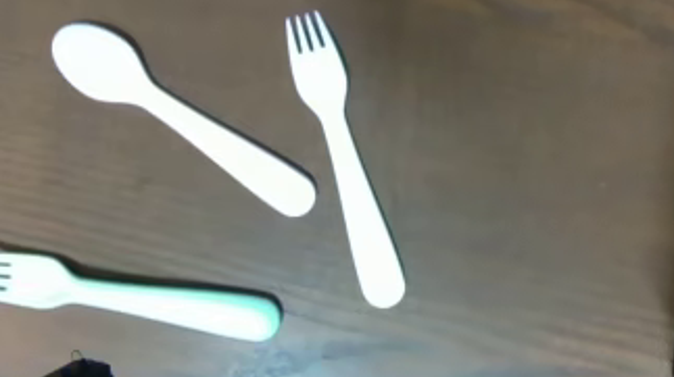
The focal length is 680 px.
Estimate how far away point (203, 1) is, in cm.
35.9
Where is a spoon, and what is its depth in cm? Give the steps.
Pixel: (99, 61)
Edges: (57, 31), (301, 214)
Size in the image = sqrt((301 - 57)^2 + (214 - 31)^2) = 305 px
Physical size ≈ 15.9 cm
Distance = focal length * physical size / size in the image = 680 * 15.9 / 305 = 35.4 cm
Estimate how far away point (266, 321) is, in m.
0.349
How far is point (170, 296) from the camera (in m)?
0.346
